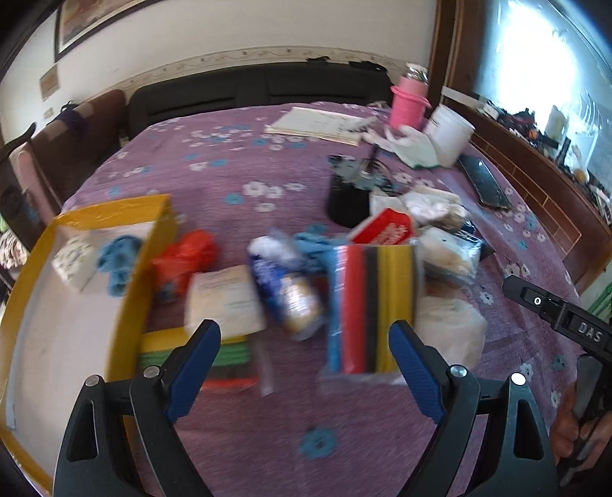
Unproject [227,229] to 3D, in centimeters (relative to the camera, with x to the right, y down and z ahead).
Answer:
(-8.2, -2.9, 23.9)

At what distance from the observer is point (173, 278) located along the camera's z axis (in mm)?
157

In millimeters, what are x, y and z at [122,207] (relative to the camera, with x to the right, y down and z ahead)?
(-216, -59, 212)

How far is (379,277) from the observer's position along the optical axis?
13.0 cm

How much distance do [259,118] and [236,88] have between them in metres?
0.995

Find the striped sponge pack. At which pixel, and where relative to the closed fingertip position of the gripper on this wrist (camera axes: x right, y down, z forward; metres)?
(369,309), offset (0.037, -0.004, -0.001)

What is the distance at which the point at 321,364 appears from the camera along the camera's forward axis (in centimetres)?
15.5

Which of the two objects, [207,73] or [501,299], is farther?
[207,73]

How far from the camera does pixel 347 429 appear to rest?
0.124 meters

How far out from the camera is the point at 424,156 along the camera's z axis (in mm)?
343

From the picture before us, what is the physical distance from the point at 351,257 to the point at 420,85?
1.741 feet

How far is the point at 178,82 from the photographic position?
3.449 ft

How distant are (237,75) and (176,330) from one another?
1.552 metres

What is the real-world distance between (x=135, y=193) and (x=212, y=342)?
30.0 centimetres

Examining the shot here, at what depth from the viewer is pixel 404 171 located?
1.102ft

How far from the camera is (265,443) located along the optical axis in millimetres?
115

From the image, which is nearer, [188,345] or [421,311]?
[188,345]

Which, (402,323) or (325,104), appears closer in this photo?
(402,323)
